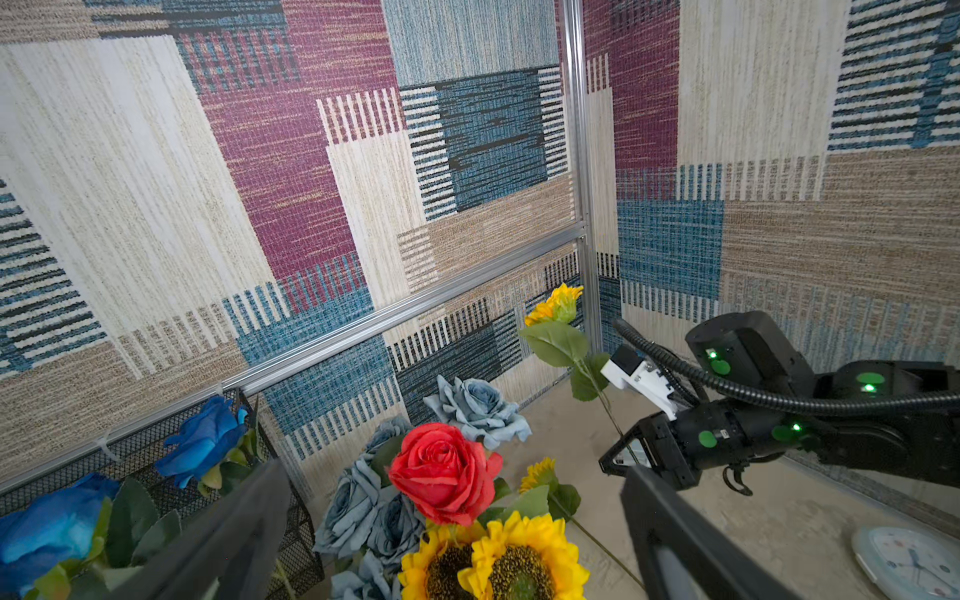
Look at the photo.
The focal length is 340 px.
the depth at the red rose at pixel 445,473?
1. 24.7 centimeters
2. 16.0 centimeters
1
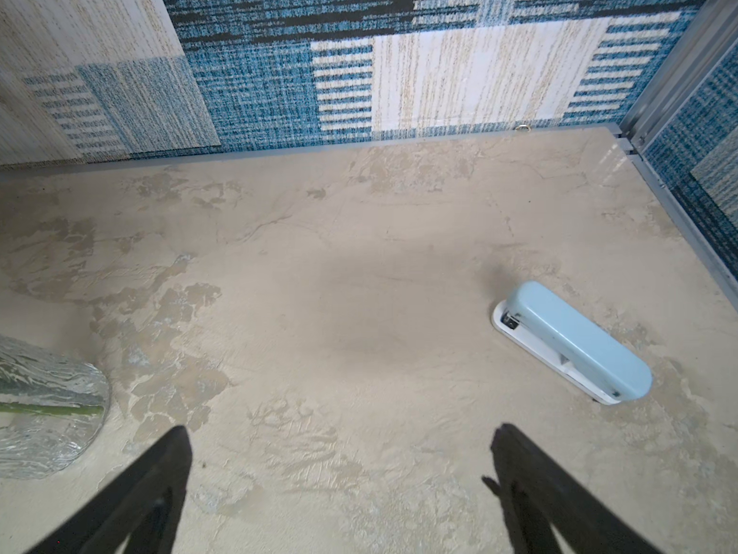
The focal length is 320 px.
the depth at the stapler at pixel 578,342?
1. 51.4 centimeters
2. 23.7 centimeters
2
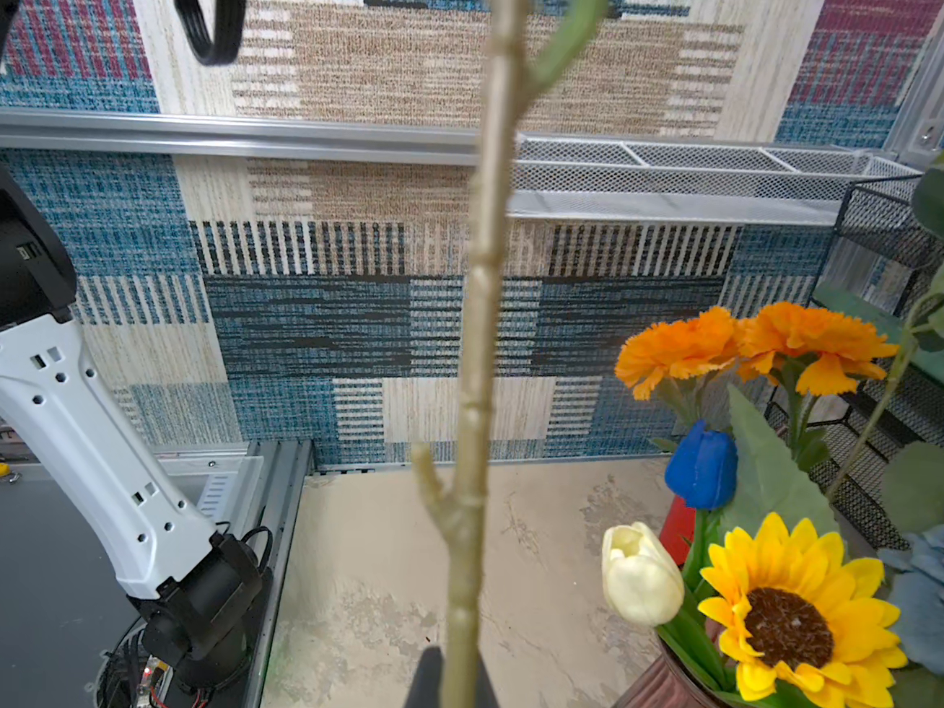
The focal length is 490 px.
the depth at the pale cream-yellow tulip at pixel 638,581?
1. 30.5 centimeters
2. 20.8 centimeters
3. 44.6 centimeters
2
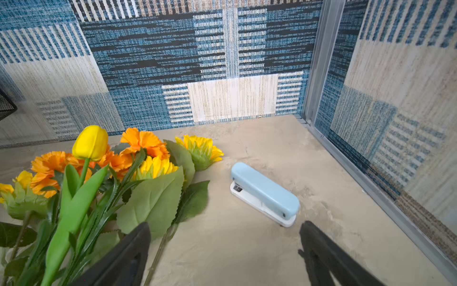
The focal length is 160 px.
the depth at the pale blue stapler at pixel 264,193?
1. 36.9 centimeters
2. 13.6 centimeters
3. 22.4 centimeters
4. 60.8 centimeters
3
